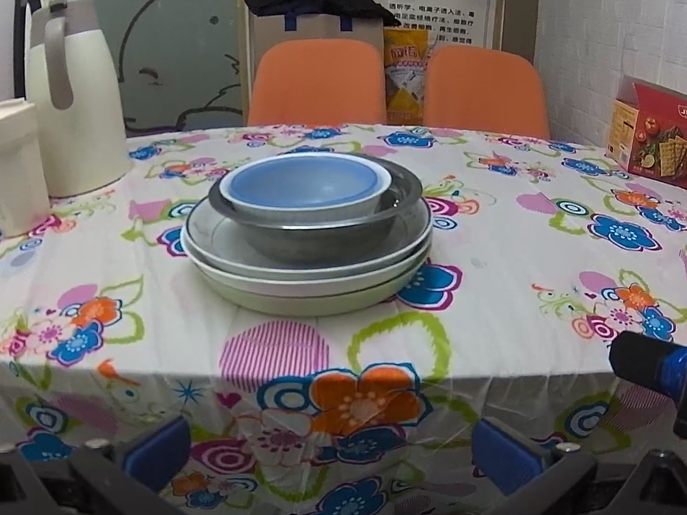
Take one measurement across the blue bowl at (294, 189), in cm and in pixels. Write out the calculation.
Physical span ≈ 11.2 cm
Opposite edges: (219, 190), (389, 185)
Span in the image = √((389 − 219)² + (190 − 185)²) = 170 px
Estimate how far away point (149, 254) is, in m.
0.334
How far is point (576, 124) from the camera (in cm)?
109.7
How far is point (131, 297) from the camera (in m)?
0.285
